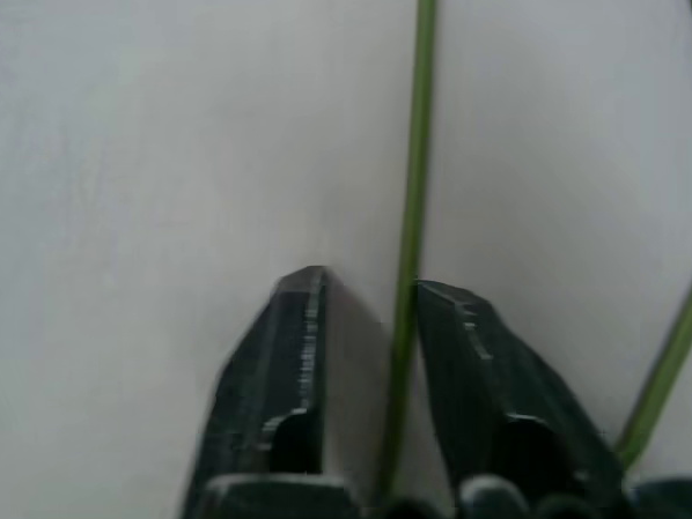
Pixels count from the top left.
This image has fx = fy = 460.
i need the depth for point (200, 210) 0.104m
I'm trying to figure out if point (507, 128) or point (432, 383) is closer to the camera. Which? point (432, 383)
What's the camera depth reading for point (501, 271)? 0.107m
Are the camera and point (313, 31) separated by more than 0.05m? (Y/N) Y
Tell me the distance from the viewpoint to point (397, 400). 0.097m
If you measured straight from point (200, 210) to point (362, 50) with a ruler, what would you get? 0.053m
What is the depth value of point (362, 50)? 0.108m
